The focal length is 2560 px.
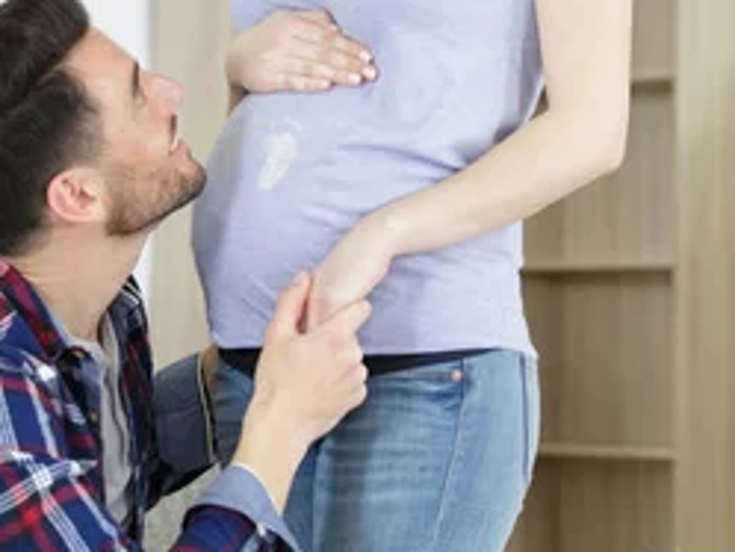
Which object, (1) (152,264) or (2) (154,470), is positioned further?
(1) (152,264)

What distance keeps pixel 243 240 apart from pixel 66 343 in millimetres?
142

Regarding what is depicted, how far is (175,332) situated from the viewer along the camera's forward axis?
5.30 meters

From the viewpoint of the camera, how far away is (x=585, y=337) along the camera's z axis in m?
5.50

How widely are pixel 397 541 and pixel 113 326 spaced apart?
30cm

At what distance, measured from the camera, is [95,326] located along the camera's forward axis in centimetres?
182

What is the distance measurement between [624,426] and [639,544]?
0.83ft

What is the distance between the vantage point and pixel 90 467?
1692mm

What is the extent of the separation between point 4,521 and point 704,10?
376 centimetres

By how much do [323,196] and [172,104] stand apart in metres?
0.15

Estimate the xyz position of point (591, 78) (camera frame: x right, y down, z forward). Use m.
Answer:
(0.15, -0.13, 1.70)

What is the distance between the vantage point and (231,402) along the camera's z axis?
5.85 ft

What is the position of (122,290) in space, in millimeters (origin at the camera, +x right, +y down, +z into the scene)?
(-181, 11, 1891)

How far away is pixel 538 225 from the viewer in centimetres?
559

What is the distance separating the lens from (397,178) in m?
1.72

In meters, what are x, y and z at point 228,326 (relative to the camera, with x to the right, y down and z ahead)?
(-0.10, 0.03, 1.77)

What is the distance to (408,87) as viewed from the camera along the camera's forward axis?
173 cm

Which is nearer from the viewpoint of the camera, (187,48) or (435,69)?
(435,69)

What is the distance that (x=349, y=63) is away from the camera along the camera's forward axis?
1.74 m

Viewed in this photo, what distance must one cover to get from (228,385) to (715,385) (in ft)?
11.5

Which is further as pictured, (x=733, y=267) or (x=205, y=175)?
(x=733, y=267)
